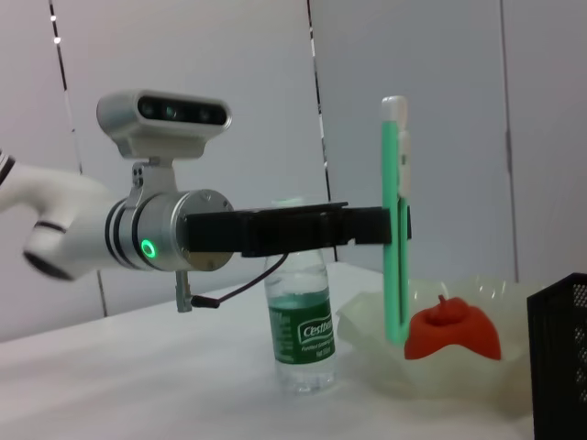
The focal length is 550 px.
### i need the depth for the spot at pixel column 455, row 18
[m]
0.685 m

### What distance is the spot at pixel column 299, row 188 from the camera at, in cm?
100.1 cm

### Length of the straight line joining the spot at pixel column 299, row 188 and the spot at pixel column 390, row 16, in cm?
33.8 cm

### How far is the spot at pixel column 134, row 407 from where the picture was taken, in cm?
54.4 cm

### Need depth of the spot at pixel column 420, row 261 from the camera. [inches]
32.4 in

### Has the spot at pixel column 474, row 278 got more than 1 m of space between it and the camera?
No

